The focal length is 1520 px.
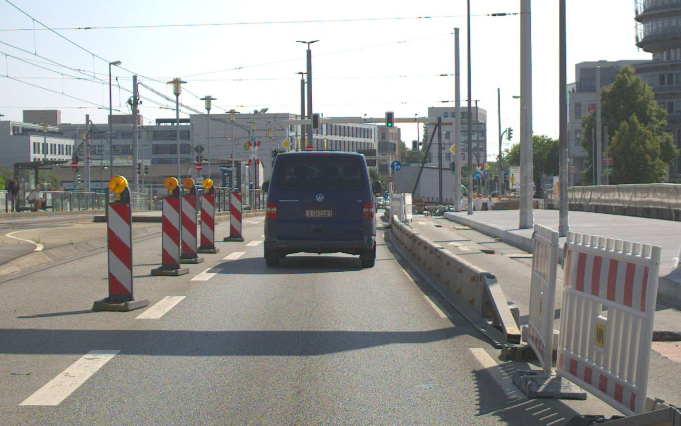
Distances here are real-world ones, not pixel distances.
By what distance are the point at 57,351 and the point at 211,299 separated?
17.3 feet

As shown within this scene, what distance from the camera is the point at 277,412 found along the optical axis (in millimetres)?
9651

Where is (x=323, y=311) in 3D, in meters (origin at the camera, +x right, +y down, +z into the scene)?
(-0.19, 1.07, 16.62)

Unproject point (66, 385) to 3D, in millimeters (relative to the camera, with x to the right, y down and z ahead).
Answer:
(-1930, 1206, 10703)

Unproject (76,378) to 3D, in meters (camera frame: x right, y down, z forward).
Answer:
(-1.93, 1.20, 11.11)

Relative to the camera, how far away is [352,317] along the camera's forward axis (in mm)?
15990

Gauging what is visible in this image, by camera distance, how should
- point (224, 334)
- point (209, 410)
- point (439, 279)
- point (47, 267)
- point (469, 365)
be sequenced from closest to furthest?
point (209, 410), point (469, 365), point (224, 334), point (439, 279), point (47, 267)

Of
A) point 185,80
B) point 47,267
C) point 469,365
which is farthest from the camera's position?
point 185,80

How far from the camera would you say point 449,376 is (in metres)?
11.3

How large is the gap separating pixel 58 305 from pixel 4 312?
110 centimetres

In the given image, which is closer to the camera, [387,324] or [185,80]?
[387,324]

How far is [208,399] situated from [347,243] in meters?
14.2

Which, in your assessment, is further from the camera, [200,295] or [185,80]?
[185,80]

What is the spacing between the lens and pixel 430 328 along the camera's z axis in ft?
49.4

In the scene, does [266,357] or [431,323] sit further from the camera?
[431,323]

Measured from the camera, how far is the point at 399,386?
35.5 ft

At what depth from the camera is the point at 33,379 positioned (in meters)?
11.1

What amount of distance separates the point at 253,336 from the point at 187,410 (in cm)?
437

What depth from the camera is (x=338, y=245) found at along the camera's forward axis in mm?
24359

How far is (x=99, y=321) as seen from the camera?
15.4 metres

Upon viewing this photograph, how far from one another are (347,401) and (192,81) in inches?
1611

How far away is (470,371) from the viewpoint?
11.7m

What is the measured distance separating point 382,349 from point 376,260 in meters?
12.0
